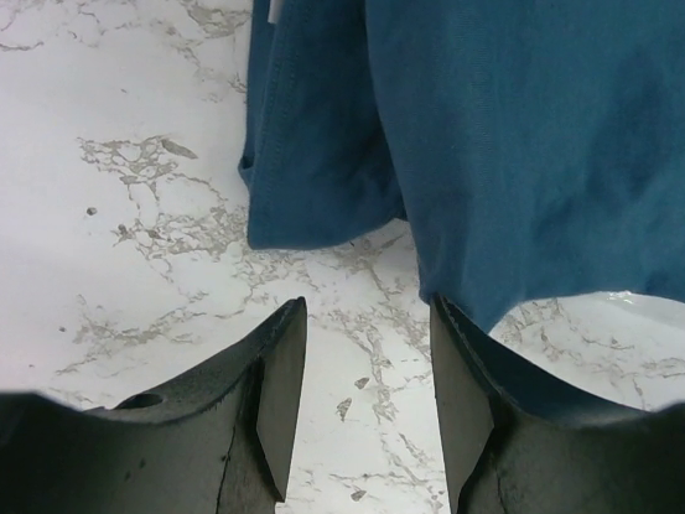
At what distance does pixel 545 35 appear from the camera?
0.518 feet

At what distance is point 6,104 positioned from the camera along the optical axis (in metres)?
0.250

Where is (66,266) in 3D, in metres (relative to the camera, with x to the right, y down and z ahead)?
(-0.153, 0.005, 0.276)

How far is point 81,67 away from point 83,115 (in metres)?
0.023

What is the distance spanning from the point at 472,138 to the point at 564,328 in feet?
0.446

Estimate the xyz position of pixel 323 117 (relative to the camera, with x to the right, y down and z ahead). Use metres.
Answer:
(-0.008, -0.059, 0.206)

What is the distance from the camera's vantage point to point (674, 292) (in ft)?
0.634

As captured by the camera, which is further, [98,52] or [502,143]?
[98,52]

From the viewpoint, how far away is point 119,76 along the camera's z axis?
0.233 metres

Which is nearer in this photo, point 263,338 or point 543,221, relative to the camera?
point 263,338

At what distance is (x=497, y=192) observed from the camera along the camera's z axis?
0.490 ft

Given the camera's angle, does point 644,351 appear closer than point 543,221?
No

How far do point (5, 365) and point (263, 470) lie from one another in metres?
0.290

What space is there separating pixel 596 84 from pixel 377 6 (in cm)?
8.5

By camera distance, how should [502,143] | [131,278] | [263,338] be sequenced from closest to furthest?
1. [263,338]
2. [502,143]
3. [131,278]

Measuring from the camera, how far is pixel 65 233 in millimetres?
269

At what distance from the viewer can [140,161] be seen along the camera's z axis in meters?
0.246

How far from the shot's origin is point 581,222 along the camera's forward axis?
0.180 m

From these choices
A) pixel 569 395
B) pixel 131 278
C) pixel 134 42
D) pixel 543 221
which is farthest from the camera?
pixel 131 278

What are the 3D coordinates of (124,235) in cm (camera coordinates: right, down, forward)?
(-11.5, -1.1, 26.3)

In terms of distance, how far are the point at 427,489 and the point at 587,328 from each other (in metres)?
0.133

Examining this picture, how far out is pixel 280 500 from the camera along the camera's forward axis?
11.1 cm

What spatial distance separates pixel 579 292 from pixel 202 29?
0.201 meters
